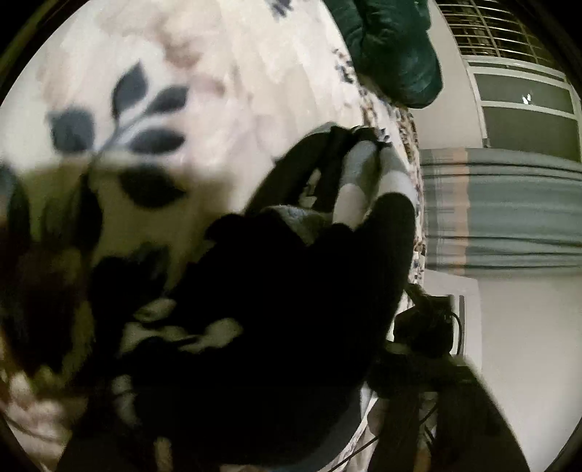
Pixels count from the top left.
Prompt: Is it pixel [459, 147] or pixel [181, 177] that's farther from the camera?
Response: Pixel [459, 147]

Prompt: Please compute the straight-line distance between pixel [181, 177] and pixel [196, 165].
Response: 0.8 centimeters

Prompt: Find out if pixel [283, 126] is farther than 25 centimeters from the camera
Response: No

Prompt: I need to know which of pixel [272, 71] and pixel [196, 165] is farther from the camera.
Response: Pixel [272, 71]

